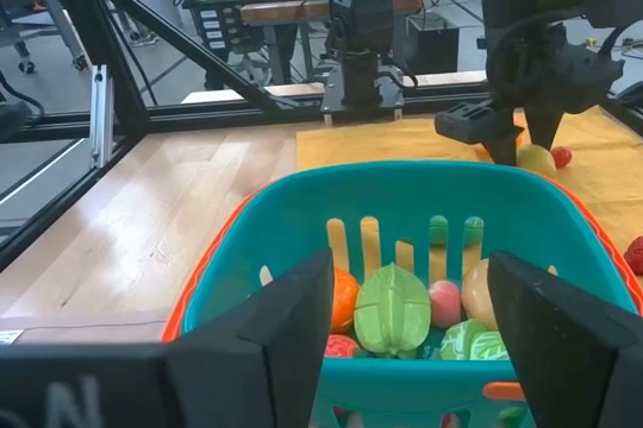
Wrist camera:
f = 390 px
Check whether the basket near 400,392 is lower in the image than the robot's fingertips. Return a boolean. True.
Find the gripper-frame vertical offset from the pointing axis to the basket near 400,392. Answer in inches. Move 2.6 inches down.
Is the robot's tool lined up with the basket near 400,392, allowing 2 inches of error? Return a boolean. False
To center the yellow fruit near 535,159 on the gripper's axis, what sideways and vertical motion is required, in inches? It's 6.1 inches right and 1.3 inches down.
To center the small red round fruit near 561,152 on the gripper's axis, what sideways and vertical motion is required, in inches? Shift 8.1 inches right and 1.4 inches down.
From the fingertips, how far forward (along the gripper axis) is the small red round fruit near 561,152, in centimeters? Around 34.8 centimeters to go.
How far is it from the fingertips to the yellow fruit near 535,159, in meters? 0.339 meters from the fingertips.
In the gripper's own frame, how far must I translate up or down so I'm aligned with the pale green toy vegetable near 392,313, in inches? The gripper should go 3.5 inches down.
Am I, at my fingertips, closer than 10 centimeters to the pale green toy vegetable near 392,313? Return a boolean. False
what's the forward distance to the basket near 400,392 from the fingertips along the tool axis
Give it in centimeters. That'd be 2.6 centimeters.
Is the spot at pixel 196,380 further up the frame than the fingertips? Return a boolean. False.
